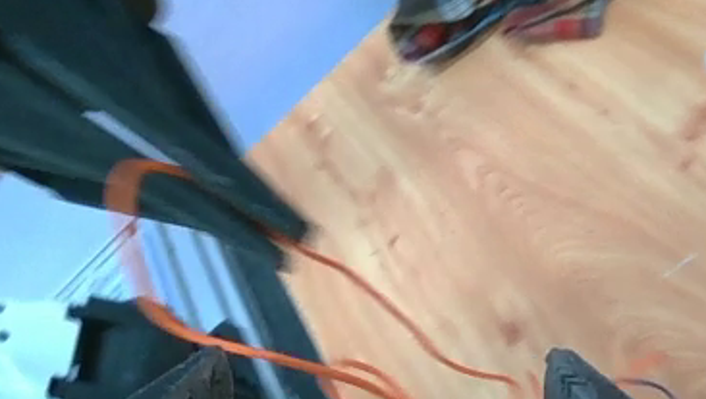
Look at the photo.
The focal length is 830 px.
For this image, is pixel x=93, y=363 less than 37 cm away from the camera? Nope.
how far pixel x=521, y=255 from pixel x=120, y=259 42.9 cm.
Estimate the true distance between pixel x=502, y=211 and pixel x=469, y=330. 8.5 cm.
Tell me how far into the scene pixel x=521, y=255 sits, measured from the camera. 51.1 cm.
